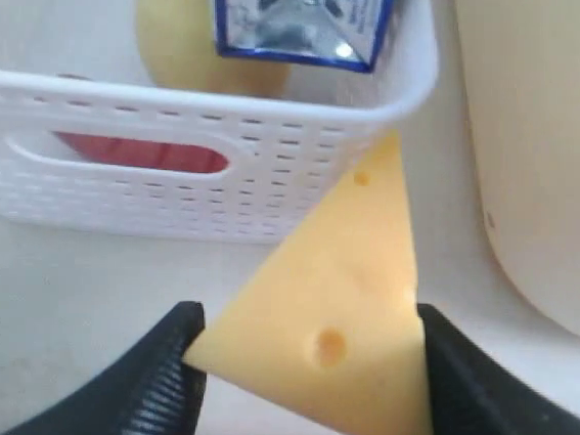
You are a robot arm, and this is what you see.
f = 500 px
The distance between the camera and the surface at (412, 307) comes out to 10 cm.
The distance between the camera and the surface at (41, 97) comes out to 10 cm.
The distance between the camera and the surface at (572, 69) comes out to 13 cm.
The distance between the camera and the surface at (558, 190) comes out to 14 cm.
The distance between the camera and the surface at (542, 196) comes out to 15 cm.
